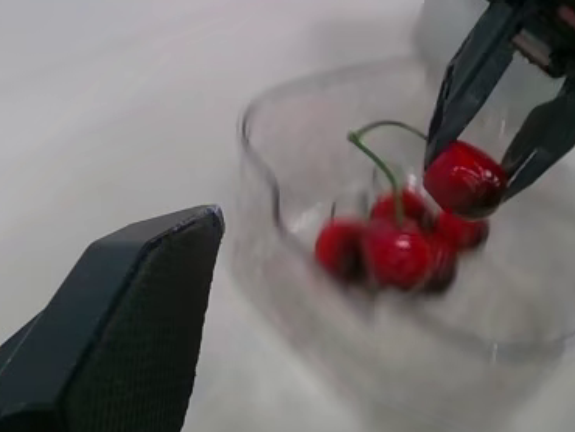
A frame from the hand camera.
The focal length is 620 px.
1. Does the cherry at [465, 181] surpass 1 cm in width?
Yes
